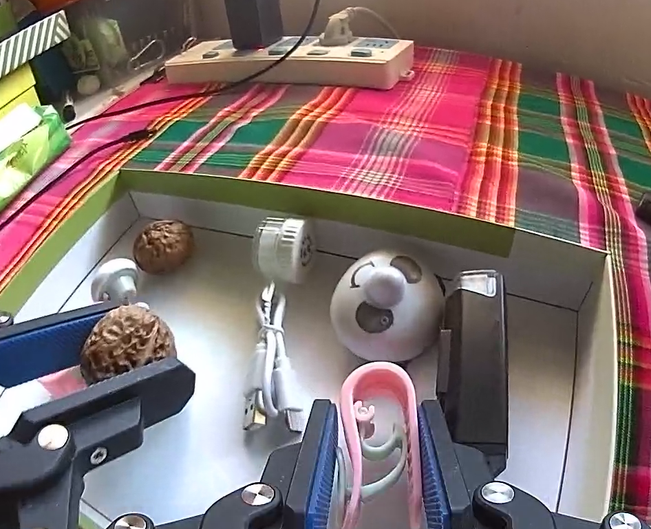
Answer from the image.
### Report the depth value at the pink clip at (374,444). No need to be exact. Tell me briefly.
Roughly 11 cm from the viewpoint.

### Work out how far the black case at (474,354) is from the camera's viewpoint. No need to be exact. Tell me briefly.
The depth is 12 cm.

### What's the distance to the spot at pixel (20,233) from the camera position? No need to be exact. Tell me briefly.
Somewhere near 26 cm.

### Distance between the black case at (474,354) and the pink clip at (374,444) please
No need to be exact. Tell me briefly.
approx 4 cm

### distance camera the spot at pixel (126,263)
No need to be exact. Tell me briefly.
The camera is 18 cm from the spot at pixel (126,263).

### Depth of the spot at pixel (85,3) from the viewer? No need to be exact. Tell me briefly.
Estimated at 39 cm.

### The spot at pixel (20,233) to the spot at pixel (550,383), how far? No need to be exact. Tell me briefly.
About 34 cm.

